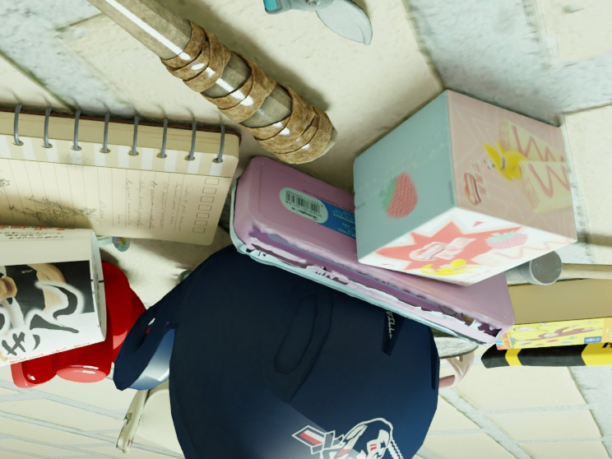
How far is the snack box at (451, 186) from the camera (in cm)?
47.1
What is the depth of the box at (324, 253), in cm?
52.2
